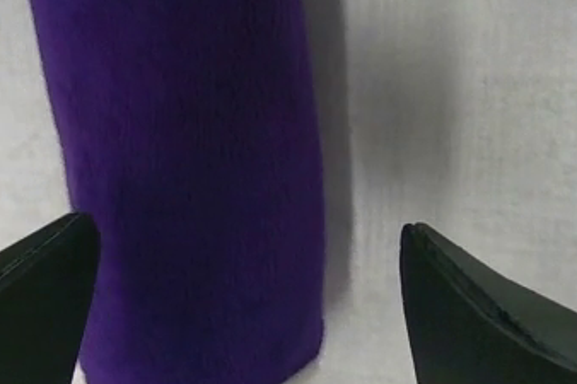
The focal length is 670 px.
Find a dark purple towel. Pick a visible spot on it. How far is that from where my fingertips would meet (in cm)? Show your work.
Where the fingertips would meet: pixel (245, 235), depth ≈ 14.9 cm
Dark purple towel: pixel (178, 69), depth ≈ 16.1 cm
Forward = object depth - fingertip depth = 16.1 - 14.9 = 1.2 cm
Right of the fingertips ≈ -1.6 cm
Down from the fingertips ≈ -3.8 cm
Distance = √(forward² + right² + down²) = √(1.2² + (-1.6)² + (-3.8)²) = 4.3 cm
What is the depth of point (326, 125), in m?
0.21
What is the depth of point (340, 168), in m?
0.22
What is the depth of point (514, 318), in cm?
9.0
